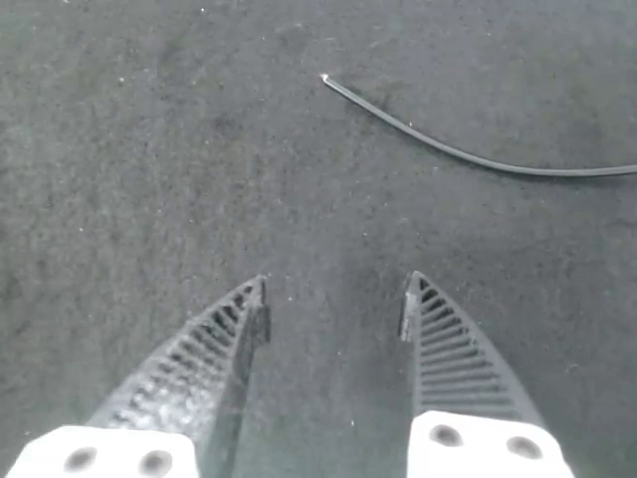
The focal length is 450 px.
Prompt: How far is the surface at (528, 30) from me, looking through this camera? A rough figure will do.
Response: 19 centimeters

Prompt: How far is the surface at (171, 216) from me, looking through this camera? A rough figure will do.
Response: 18 centimeters

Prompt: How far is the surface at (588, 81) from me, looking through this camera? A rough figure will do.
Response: 18 centimeters

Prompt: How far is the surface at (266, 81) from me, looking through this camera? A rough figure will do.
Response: 19 centimeters

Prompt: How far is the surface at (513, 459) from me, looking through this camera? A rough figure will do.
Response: 7 centimeters

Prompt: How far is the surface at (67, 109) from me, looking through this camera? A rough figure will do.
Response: 20 centimeters

